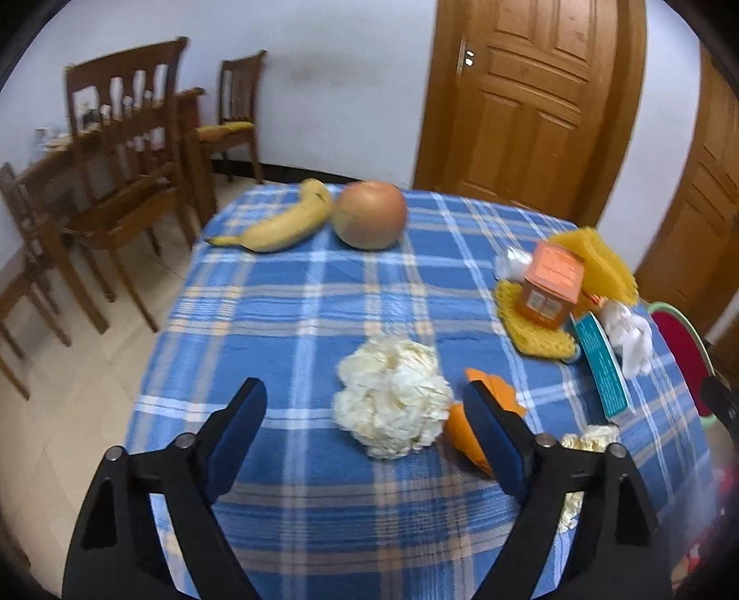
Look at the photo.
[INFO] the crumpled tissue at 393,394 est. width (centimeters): 5.6
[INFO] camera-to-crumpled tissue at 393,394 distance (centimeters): 12.2
